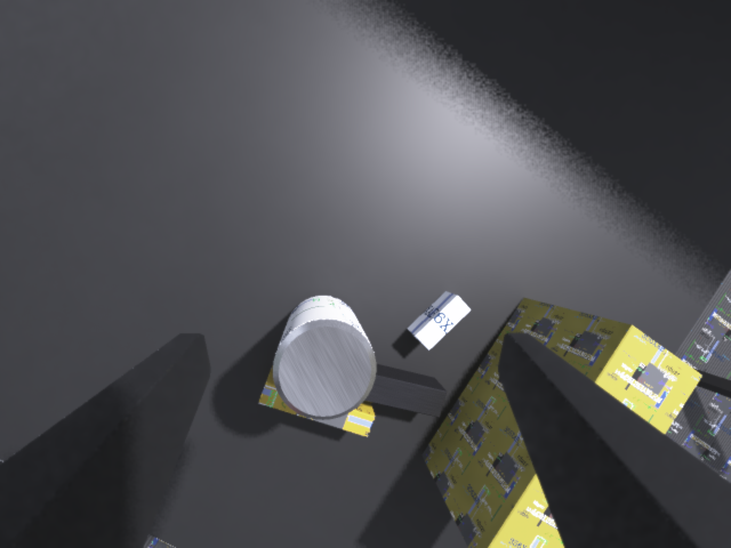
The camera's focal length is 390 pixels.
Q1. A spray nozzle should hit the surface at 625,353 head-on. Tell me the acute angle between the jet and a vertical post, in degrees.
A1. 0 degrees

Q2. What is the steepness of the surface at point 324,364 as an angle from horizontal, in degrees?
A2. 0 degrees

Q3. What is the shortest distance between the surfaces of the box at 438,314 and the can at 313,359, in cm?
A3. 5 centimetres

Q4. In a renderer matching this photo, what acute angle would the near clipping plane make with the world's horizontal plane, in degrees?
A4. 8 degrees

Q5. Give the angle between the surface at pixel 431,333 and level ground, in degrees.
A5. 0 degrees

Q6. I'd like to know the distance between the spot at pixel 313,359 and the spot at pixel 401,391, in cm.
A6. 13 centimetres

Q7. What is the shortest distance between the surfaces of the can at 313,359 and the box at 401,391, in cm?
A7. 1 centimetre

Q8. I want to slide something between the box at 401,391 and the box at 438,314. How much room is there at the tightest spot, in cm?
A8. 3 centimetres

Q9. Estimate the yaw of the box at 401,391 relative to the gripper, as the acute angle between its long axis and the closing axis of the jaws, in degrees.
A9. 15 degrees

